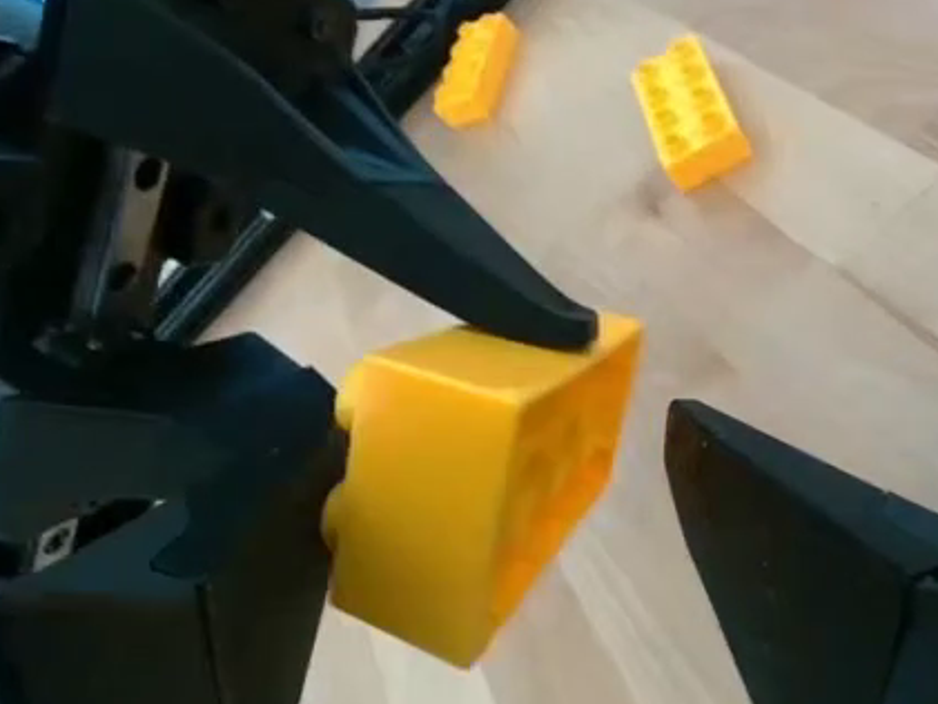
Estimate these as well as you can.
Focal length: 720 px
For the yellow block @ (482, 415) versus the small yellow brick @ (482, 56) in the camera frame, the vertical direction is down.
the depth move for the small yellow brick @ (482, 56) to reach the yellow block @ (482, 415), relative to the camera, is closer
